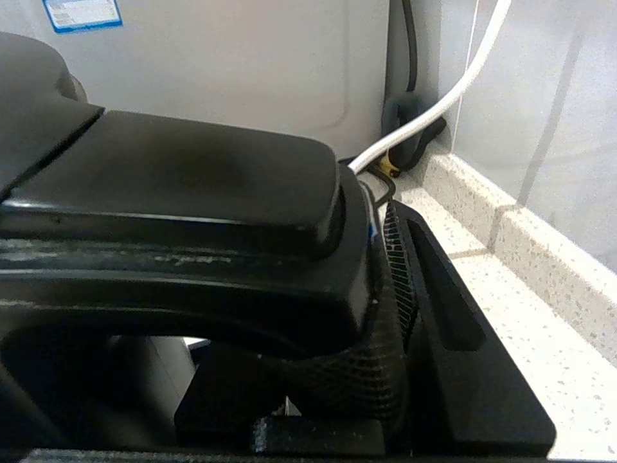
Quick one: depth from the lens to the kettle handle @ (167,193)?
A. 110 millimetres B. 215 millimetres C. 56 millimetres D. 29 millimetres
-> C.
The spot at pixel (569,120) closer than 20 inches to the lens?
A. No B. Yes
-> B.
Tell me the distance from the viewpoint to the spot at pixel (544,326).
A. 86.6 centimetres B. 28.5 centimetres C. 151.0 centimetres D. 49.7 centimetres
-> B.
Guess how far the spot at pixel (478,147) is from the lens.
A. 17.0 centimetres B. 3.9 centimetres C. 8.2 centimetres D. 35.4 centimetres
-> D.
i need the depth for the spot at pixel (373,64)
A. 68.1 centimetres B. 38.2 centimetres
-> B.
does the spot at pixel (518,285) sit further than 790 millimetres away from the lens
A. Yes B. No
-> B.
